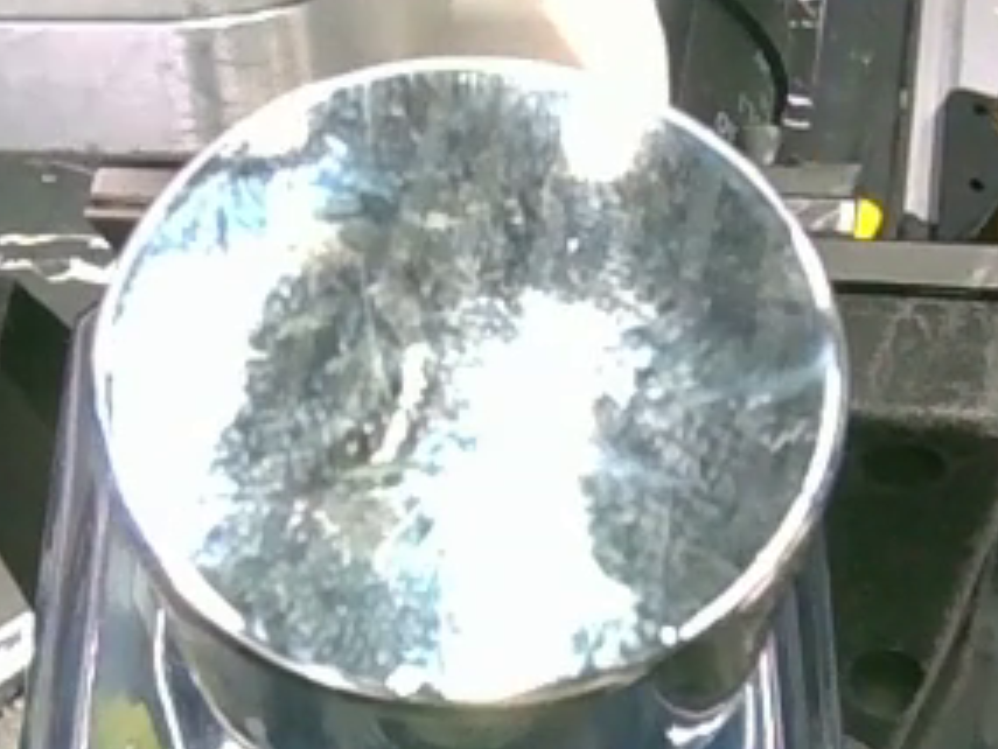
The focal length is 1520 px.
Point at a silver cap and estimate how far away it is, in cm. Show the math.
Pixel: (474, 386)
Endpoints: (112, 282), (780, 590)
Apparent span = √((780 - 112)² + (590 - 282)²) = 736 px
Real span ≈ 3.7 cm
Distance from the camera = focal length × real span / apparent span = 1520 × 3.7 / 736 = 7.6 cm
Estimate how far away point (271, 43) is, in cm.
10.3
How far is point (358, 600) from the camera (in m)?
0.071
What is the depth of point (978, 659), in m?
0.512
